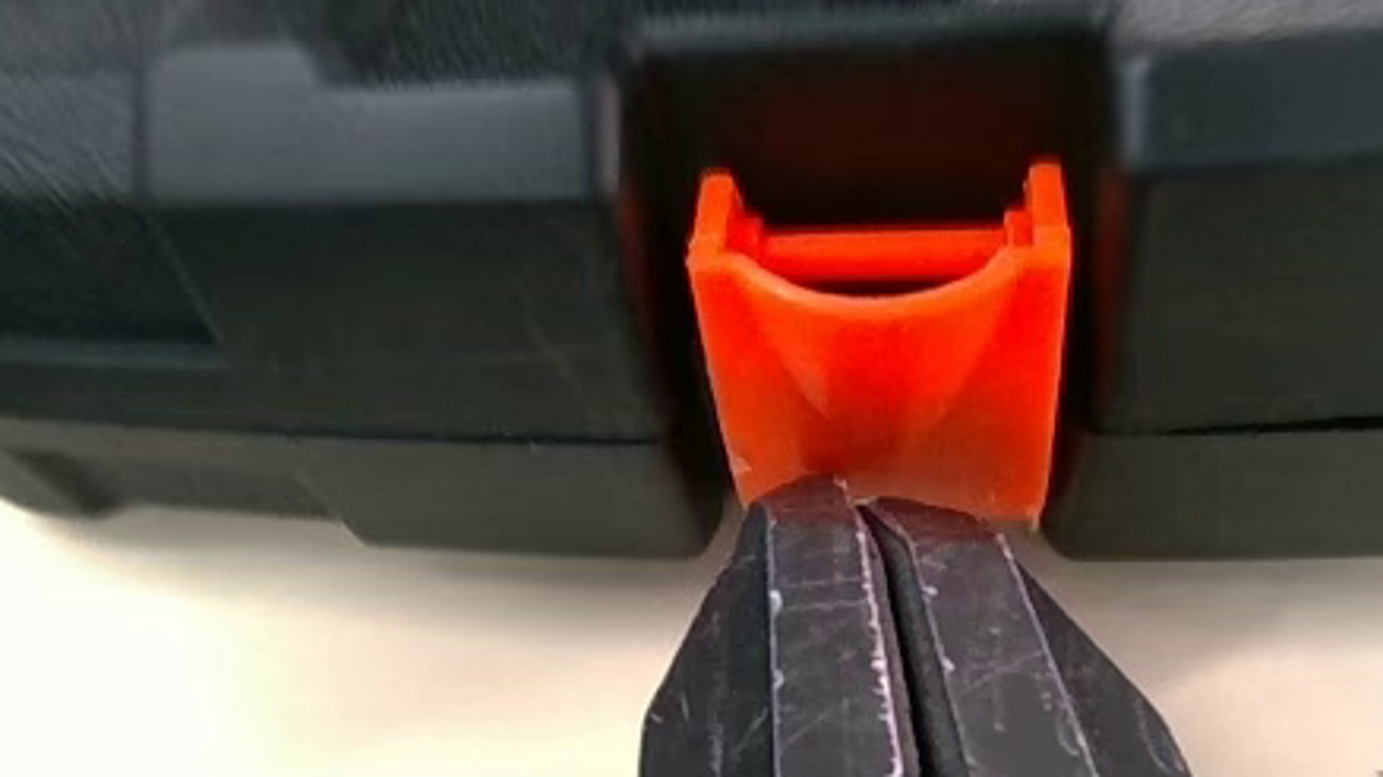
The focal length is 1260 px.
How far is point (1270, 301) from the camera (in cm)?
9.0
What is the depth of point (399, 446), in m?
0.11
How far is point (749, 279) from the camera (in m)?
0.09
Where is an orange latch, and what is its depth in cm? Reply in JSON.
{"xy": [879, 355], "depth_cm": 8.6}
